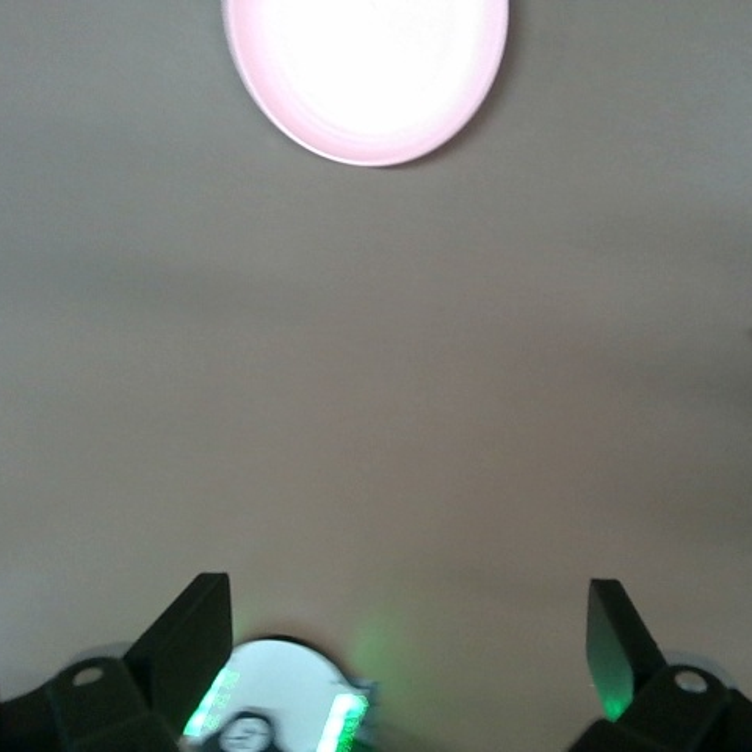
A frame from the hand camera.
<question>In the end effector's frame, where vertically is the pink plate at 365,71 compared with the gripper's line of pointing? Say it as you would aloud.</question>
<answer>Two hundred sixty-five millimetres up.</answer>
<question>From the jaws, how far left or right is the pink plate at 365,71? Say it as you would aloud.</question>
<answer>Fifty-one millimetres to the left.</answer>
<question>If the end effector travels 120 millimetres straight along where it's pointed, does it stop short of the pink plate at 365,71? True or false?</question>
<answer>True.</answer>
